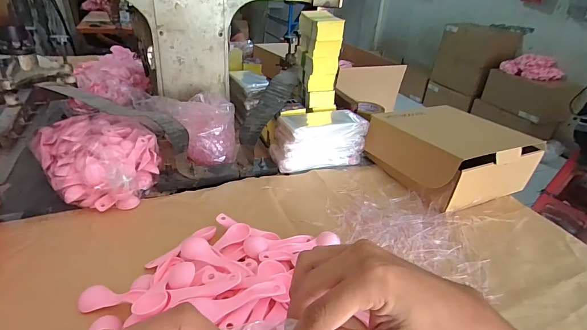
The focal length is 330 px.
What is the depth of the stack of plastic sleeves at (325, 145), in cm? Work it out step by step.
Edge pixels: (269, 145), (366, 135)
Physical size ≈ 21.7 cm
Apparent size = √((366 - 269)² + (145 - 135)²) = 98 px
Distance from the camera = focal length · physical size / apparent size = 330 · 21.7 / 98 = 73.1 cm
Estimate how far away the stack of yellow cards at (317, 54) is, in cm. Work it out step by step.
Edge pixels: (322, 10), (315, 111)
Physical size ≈ 22.9 cm
Apparent size = √((322 - 315)² + (111 - 10)²) = 101 px
Distance from the camera = focal length · physical size / apparent size = 330 · 22.9 / 101 = 74.8 cm
